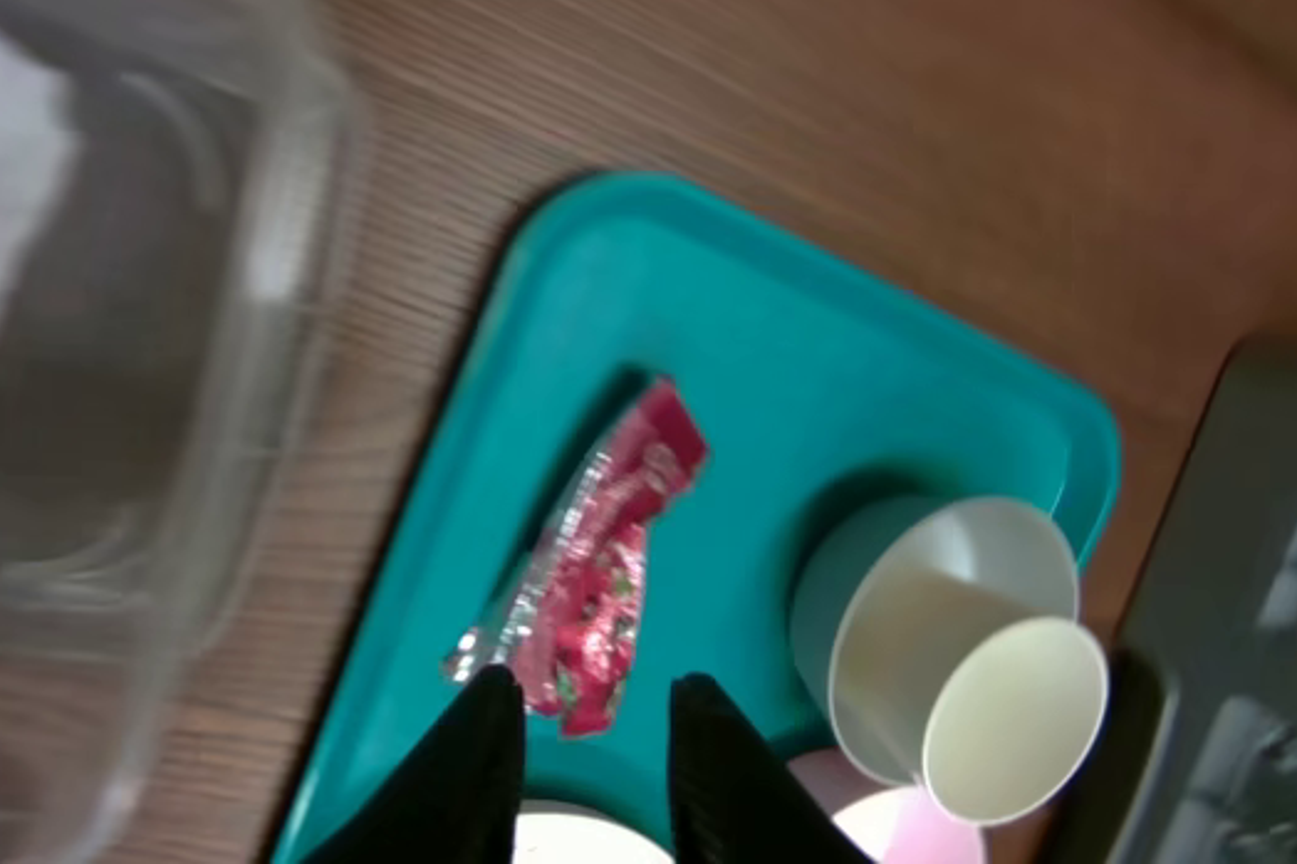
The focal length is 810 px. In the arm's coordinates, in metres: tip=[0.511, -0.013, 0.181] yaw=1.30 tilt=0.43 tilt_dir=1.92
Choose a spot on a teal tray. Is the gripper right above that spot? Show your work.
Teal tray: pixel (545, 320)
Where the gripper would land: (401, 410)
Gap right in the picture ≈ 0.048 m
Gap up in the picture ≈ 0.028 m
Picture right, in the arm's axes = (cos(yaw), sin(yaw)) = (cos(1.30), sin(1.30)) = (0.267, 0.964)
Picture up, in the arm's axes = (-sin(yaw), cos(yaw)) = (-0.964, 0.267)
Move = gap right × picture right + gap up × picture up = 0.048 × (0.267, 0.964) + 0.028 × (-0.964, 0.267) = (-0.014, 0.054) m
New position = tip + move = (0.511, -0.013) + (-0.014, 0.054) = (0.497, 0.041) m
Distance to move = √((-0.014)² + 0.054²) = 0.056 m
Lined up (within 0.02 m)? 0.056 ≥ 0.02, so no
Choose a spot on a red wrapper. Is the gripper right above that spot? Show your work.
Red wrapper: pixel (610, 555)
Where the gripper would land: (401, 410)
Gap right in the picture ≈ 0.066 m
Gap up in the picture ≈ -0.051 m
Picture right, in the arm's axes = (cos(yaw), sin(yaw)) = (cos(1.30), sin(1.30)) = (0.267, 0.964)
Picture up, in the arm's axes = (-sin(yaw), cos(yaw)) = (-0.964, 0.267)
Move = gap right × picture right + gap up × picture up = 0.066 × (0.267, 0.964) + (-0.051) × (-0.964, 0.267) = (0.067, 0.050) m
New position = tip + move = (0.511, -0.013) + (0.067, 0.050) = (0.578, 0.037) m
Distance to move = √(0.067² + 0.050²) = 0.084 m
Lined up (within 0.02 m)? 0.084 ≥ 0.02, so no
